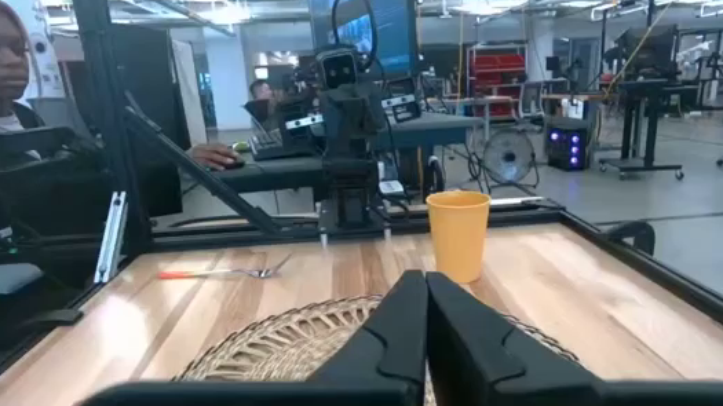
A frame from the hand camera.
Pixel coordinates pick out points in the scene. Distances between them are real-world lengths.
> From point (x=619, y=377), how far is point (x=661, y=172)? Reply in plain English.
Measured in 3D, the distance from point (x=619, y=377) to point (x=661, y=172) is 5132mm.
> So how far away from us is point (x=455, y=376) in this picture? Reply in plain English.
The z-distance from the camera to point (x=455, y=376) is 77mm.
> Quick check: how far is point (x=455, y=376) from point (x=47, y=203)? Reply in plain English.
A straight line from point (x=455, y=376) to point (x=47, y=203) would be 945mm long.
